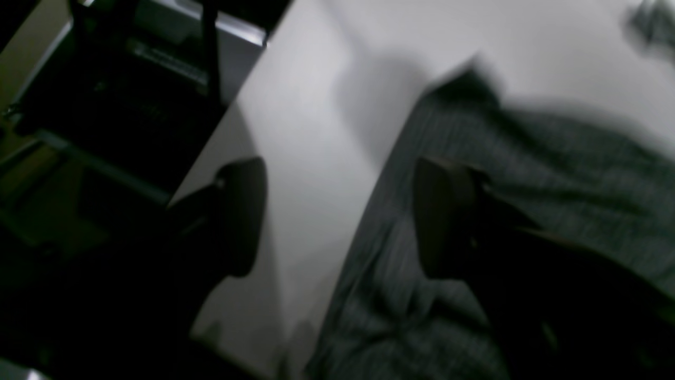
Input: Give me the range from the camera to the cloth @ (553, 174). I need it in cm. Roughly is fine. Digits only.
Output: 25
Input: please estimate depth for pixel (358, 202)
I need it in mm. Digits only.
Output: 259
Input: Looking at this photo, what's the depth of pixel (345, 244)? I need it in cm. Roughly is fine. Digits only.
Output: 25
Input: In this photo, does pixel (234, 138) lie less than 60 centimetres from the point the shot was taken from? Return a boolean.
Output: true
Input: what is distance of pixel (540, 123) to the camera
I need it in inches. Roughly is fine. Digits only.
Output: 10
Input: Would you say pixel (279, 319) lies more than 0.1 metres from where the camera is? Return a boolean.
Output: true
